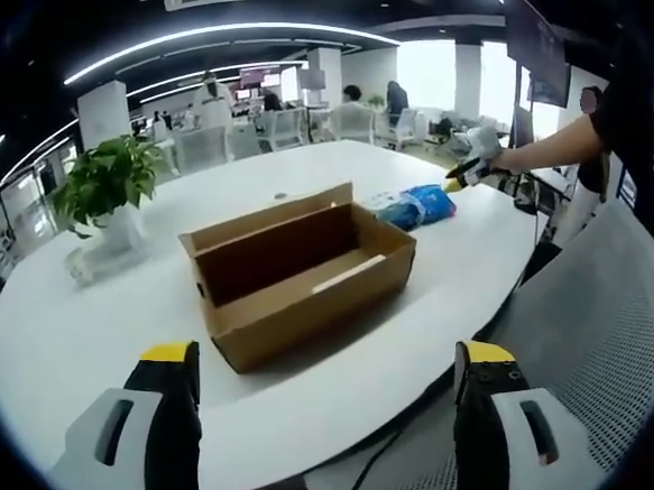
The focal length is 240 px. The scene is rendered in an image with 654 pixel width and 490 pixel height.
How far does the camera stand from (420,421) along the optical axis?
19.9cm

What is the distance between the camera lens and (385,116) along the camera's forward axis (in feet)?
11.561

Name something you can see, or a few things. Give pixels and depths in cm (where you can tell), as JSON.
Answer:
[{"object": "green leafy plant", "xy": [107, 179]}, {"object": "glossy white oval table", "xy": [90, 353]}, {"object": "plain brown cardboard shoe box", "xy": [297, 269], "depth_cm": 41.2}]

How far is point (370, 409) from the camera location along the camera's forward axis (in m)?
0.217

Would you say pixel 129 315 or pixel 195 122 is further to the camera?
pixel 195 122

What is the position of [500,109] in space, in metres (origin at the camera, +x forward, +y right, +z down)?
(3.142, 3.408, -2.643)

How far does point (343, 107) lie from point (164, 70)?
16.333ft

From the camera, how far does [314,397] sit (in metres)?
0.233

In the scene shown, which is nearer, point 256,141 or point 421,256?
point 421,256

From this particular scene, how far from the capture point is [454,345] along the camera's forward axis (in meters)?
0.272

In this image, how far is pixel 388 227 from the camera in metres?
0.368

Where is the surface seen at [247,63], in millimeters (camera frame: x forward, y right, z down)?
(4823, -2159, -4952)

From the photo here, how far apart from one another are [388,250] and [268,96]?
2876 millimetres

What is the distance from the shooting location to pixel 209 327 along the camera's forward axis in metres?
0.216

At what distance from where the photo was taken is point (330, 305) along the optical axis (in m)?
0.275

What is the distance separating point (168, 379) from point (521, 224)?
0.776m

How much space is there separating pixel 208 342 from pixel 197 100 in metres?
2.884

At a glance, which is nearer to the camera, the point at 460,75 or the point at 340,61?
the point at 460,75
